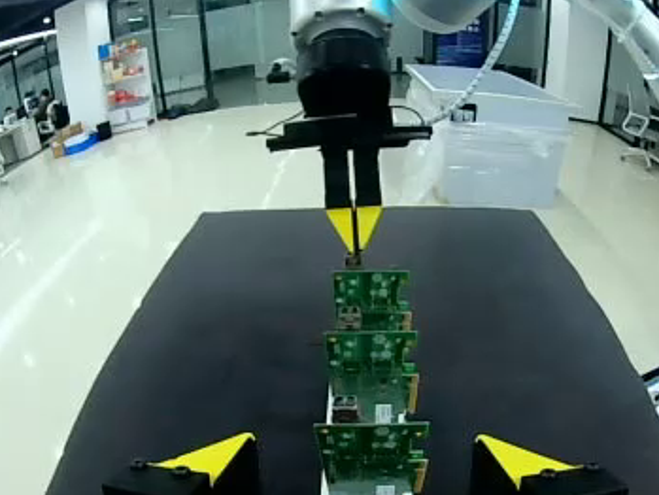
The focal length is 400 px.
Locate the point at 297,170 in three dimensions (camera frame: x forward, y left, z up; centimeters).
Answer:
(319.9, 26.7, 62.3)

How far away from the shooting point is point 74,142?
4.923m

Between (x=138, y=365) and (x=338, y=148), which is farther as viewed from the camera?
(x=138, y=365)

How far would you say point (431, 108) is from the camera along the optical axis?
2.355 m

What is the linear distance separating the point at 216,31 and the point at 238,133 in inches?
76.36

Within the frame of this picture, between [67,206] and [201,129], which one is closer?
[67,206]

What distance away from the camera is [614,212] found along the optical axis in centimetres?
244.8

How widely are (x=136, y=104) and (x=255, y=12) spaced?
2.158m

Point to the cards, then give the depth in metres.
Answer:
(372, 463), 0.226 metres

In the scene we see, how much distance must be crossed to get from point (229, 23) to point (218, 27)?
0.571 ft

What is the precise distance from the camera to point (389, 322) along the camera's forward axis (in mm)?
336

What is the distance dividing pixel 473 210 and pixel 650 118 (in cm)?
431.0

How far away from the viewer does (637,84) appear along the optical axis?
3.593 metres

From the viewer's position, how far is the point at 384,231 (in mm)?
712

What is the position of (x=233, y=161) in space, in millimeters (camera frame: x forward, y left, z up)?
(3605, 908, 812)

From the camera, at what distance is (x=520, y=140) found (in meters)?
2.206

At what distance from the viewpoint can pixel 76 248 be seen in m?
2.488

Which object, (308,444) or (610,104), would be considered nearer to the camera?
(308,444)
